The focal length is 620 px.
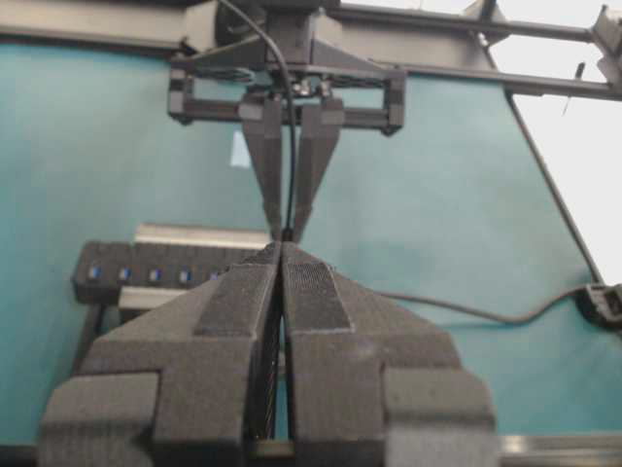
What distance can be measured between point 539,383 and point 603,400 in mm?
48

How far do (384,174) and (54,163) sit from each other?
33.0cm

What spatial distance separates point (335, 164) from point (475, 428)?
587 mm

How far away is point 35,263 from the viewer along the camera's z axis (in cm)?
50.7

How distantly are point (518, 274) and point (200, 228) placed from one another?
0.288 metres

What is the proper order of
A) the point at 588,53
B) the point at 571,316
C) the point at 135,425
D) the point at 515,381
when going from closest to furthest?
the point at 135,425 < the point at 515,381 < the point at 571,316 < the point at 588,53

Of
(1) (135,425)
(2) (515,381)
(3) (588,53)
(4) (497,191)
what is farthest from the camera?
(3) (588,53)

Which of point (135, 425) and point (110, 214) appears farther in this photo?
point (110, 214)

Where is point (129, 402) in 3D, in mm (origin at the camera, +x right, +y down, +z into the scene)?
(-20, 21, 74)

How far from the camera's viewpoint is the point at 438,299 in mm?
526

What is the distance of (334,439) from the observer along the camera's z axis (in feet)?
0.226

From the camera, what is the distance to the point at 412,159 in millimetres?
671

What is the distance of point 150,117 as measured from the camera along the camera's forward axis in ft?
2.219

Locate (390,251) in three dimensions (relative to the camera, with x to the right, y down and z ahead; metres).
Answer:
(0.082, 0.020, 0.562)

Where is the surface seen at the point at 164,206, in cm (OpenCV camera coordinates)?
(-12.6, -2.1, 57.4)

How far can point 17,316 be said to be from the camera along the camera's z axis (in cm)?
46.6

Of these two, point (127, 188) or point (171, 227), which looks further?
point (127, 188)

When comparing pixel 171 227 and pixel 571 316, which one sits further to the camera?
pixel 571 316

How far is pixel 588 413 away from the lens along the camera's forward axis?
1.502 feet

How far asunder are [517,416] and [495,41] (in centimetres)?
63.7

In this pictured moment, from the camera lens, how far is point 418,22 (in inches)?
36.59

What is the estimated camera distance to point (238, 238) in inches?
18.70

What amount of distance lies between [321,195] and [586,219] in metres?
0.273
